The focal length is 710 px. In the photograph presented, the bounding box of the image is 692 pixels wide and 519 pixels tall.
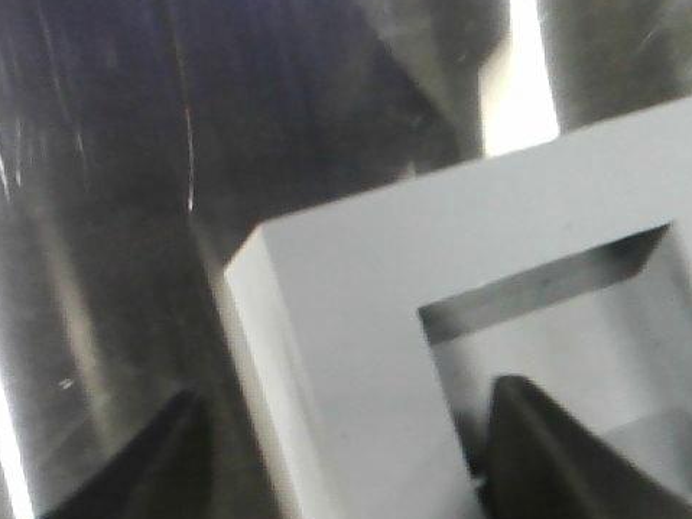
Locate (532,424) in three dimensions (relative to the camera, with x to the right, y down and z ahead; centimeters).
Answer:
(2.6, 2.3, 10.0)

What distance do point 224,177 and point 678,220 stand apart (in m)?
0.113

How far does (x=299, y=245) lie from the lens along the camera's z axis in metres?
0.114

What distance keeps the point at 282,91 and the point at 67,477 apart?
11.4 centimetres

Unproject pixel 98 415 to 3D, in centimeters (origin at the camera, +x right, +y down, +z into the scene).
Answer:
(-6.1, 3.9, 17.7)

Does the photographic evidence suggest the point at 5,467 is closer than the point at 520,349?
No

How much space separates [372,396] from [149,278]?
0.299 ft

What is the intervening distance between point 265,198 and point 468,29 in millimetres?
81

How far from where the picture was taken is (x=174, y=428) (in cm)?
10.0

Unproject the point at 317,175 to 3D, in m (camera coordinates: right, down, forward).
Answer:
(-0.008, -0.023, 0.197)

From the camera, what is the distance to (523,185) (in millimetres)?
121

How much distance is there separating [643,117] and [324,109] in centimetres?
9.6

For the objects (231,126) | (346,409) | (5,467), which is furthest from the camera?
(231,126)

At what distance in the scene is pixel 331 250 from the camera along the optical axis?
115 millimetres

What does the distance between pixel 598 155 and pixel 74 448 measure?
0.450 ft

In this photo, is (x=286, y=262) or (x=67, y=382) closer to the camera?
(x=286, y=262)

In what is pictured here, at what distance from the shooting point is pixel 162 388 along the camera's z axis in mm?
181

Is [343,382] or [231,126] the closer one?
[343,382]

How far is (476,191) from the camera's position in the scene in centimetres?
12.0

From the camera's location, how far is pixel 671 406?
0.137 m

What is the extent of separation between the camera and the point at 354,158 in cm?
20.1

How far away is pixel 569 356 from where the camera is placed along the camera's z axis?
0.442 feet

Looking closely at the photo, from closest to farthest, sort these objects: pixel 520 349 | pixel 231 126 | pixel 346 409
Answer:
pixel 346 409 < pixel 520 349 < pixel 231 126
